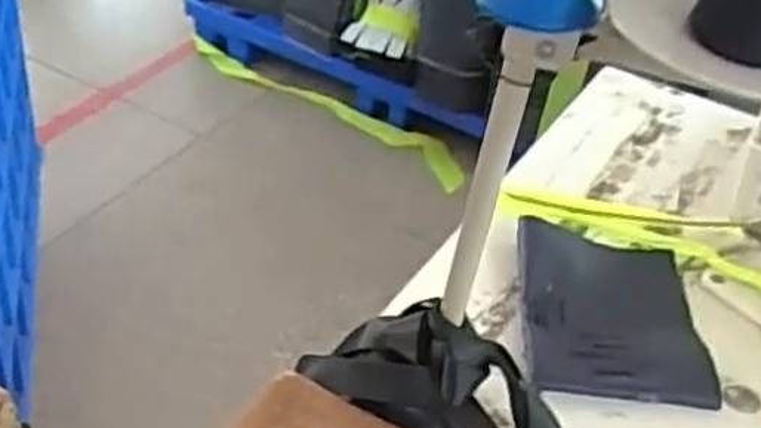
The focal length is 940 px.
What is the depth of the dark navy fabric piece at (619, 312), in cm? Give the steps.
Edge pixels: (523, 353), (710, 354)
Real size ≈ 13.3 cm
Size in the image = √((710 - 523)² + (354 - 353)²) = 187 px
Depth = focal length × real size / size in the image = 940 × 13.3 / 187 = 66.9 cm
